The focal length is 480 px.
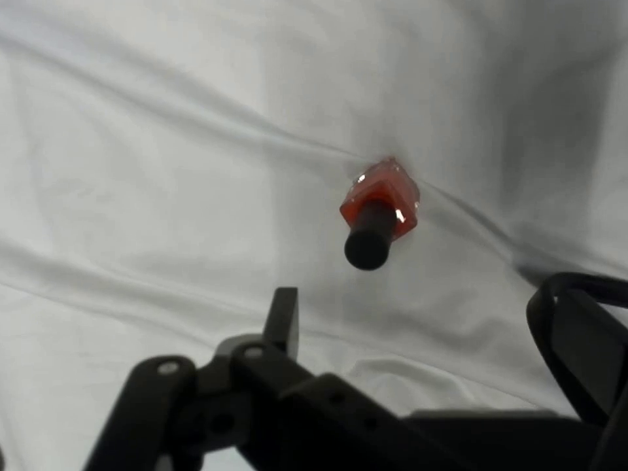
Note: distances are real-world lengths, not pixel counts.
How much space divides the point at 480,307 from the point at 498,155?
84mm

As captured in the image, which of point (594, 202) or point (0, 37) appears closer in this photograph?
point (594, 202)

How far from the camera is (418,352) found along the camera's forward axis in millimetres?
276

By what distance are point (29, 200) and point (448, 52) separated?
0.255 m

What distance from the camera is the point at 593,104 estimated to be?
8.71 inches

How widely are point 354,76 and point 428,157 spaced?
2.18 inches

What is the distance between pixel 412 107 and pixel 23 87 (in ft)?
0.701

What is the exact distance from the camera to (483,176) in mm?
242

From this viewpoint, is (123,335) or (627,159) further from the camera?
(123,335)

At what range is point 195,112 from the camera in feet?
0.853

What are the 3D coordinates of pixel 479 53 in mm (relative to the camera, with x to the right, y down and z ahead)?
(78, -86, 224)

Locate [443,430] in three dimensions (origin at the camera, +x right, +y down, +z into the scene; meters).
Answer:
(0.025, 0.037, 0.090)

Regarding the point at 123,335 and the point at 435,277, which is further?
the point at 123,335

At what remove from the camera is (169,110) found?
263mm

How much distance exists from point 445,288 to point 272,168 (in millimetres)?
116

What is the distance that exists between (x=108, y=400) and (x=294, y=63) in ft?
0.849

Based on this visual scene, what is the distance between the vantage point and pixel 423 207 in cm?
25.3

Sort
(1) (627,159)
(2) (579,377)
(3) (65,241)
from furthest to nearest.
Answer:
(3) (65,241) → (1) (627,159) → (2) (579,377)

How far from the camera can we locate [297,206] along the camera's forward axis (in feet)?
0.874

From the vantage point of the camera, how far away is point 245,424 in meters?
0.116

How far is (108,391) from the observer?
1.105 ft

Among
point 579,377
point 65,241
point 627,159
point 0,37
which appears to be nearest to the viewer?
point 579,377

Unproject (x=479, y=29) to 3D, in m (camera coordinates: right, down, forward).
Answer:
(0.077, -0.096, 0.221)
